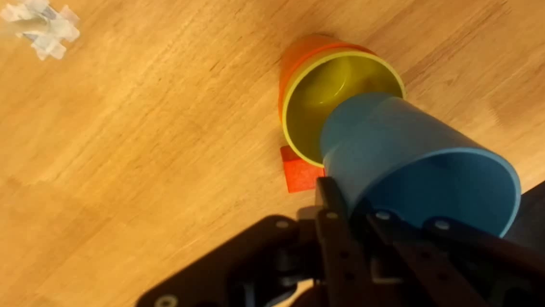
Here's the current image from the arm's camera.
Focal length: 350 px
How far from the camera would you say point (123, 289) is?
16.7 in.
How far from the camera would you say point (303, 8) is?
11.2 in.
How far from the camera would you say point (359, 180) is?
5.6 in.
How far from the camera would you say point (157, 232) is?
15.2 in.
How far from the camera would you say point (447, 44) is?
12.2 in.
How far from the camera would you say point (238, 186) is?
14.4 in.
